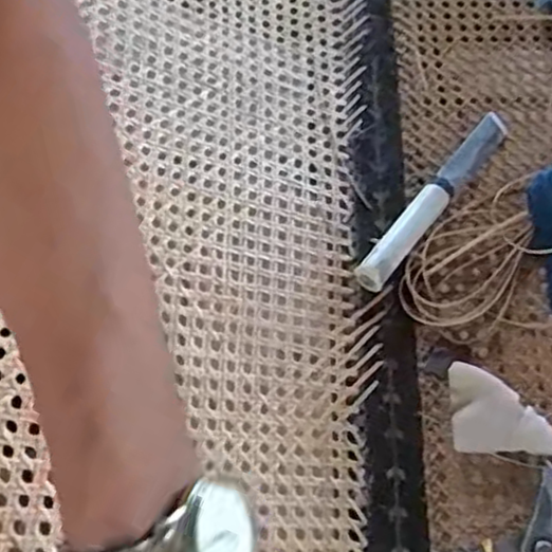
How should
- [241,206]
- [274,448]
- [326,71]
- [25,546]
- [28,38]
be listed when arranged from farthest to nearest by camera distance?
[326,71]
[241,206]
[274,448]
[25,546]
[28,38]

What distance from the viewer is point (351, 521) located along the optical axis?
18.58 inches

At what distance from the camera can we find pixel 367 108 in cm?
60.2

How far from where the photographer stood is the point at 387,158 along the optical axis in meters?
0.585

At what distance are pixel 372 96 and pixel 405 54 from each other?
52 millimetres

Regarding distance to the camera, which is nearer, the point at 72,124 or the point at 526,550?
the point at 72,124

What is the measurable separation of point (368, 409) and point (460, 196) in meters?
0.182

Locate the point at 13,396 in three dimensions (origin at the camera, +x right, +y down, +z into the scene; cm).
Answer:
(-14.1, 6.5, 39.0)

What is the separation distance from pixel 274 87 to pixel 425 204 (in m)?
0.150

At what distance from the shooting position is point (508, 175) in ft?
1.897

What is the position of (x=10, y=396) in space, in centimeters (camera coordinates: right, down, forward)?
(-14.3, 6.4, 38.9)

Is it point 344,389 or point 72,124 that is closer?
point 72,124

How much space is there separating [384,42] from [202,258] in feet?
0.899

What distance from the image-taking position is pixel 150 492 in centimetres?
26.3

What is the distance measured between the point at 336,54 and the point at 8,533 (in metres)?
0.444

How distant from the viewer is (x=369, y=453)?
19.49 inches

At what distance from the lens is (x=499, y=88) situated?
618 millimetres

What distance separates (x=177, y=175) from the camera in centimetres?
49.5

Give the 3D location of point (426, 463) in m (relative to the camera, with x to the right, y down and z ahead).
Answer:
(0.102, 0.128, 0.494)

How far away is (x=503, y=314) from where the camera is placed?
533mm

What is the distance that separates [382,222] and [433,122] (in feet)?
0.345

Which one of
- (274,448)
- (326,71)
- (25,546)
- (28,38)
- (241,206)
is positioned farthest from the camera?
(326,71)

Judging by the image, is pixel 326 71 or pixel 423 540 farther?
pixel 326 71
